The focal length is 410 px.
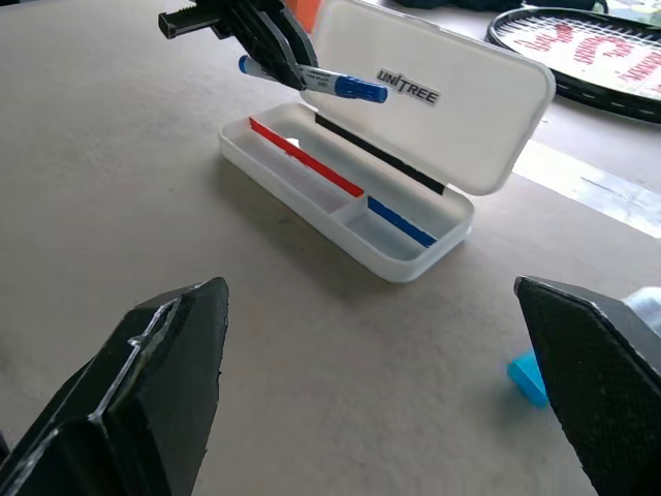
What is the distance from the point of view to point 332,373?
20.0 cm

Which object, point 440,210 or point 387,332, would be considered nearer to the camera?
point 387,332

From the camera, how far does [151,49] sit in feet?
1.458

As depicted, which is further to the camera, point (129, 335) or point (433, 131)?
point (433, 131)

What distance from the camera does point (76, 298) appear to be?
0.742 ft

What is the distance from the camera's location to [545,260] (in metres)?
0.254

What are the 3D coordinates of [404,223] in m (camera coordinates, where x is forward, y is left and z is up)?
(0.266, -0.051, 0.018)

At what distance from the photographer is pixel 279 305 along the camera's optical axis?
226 mm

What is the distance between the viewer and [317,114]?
1.148 feet

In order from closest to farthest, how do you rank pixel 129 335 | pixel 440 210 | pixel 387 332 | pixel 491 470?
pixel 129 335
pixel 491 470
pixel 387 332
pixel 440 210

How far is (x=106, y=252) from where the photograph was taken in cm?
24.9

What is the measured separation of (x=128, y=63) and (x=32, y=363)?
34.3 cm

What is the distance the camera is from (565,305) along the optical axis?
8.0 centimetres

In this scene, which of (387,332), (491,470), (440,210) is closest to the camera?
(491,470)

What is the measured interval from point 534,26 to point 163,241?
546 mm

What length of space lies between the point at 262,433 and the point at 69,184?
23.3cm

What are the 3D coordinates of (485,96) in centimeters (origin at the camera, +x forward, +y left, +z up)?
(25.8, -10.2, 9.9)

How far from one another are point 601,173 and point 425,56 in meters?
0.182

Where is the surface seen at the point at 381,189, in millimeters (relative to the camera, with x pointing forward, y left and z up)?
(295, -40, 44)

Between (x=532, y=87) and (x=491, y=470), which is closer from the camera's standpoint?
(x=491, y=470)

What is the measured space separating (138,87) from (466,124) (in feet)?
1.014

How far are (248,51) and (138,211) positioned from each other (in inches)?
5.27

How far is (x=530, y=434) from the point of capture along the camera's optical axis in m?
0.180
